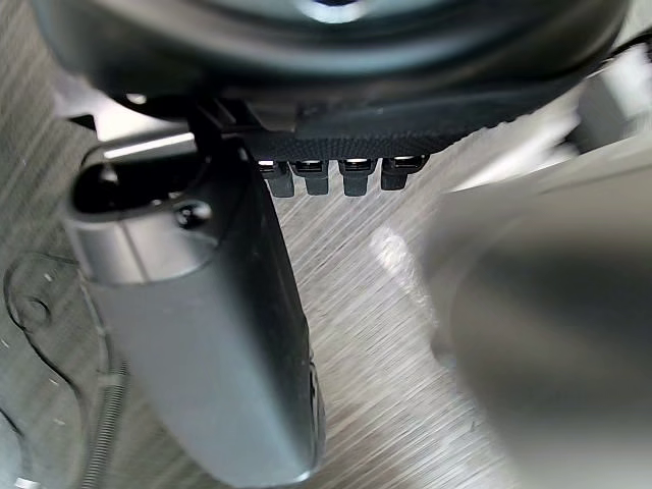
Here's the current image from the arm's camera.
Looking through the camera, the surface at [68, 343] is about 752 mm away.
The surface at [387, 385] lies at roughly 624 mm from the camera.
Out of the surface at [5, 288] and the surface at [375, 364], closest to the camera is the surface at [375, 364].
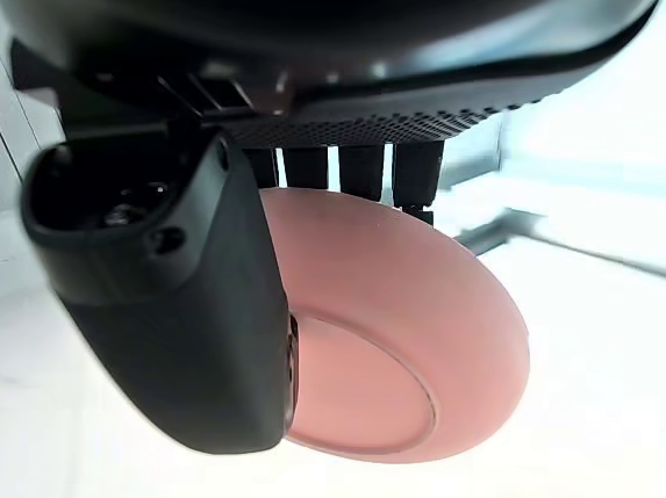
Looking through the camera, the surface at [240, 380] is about 67 mm away.
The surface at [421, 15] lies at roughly 45 mm from the camera.
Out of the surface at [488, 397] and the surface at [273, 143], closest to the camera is the surface at [273, 143].
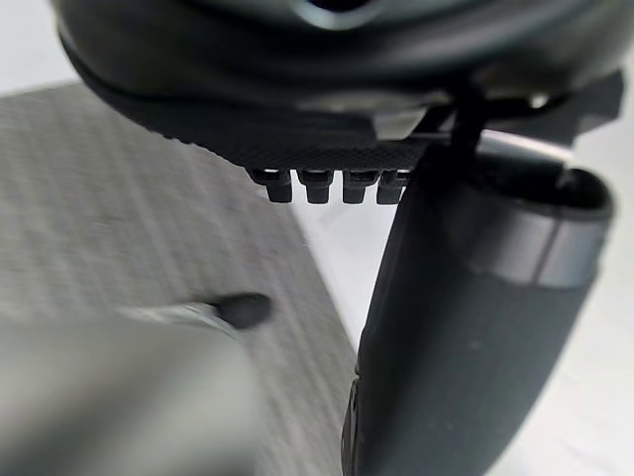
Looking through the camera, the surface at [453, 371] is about 53 mm away.
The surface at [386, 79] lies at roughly 43 mm from the camera.
